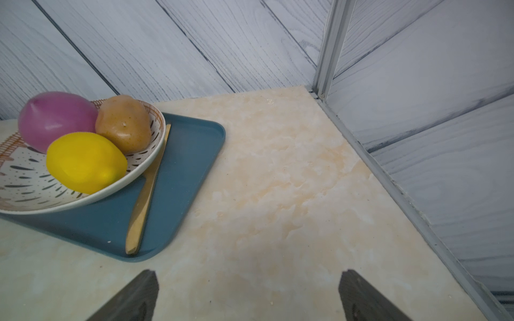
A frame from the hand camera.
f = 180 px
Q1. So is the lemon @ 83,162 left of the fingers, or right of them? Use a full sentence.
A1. For alignment with the lemon @ 83,162, the direction of travel is left.

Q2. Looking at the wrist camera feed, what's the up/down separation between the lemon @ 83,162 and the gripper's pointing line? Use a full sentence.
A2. In the tool frame, the up-or-down offset from the tool line to the lemon @ 83,162 is 11 millimetres up.

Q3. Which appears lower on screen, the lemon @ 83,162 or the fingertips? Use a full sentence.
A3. In the camera image, the fingertips appear lower than the lemon @ 83,162.

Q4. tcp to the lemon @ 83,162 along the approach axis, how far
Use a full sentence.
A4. Only counting the approach direction, the lemon @ 83,162 is forward of the fingertip plane by 102 millimetres.

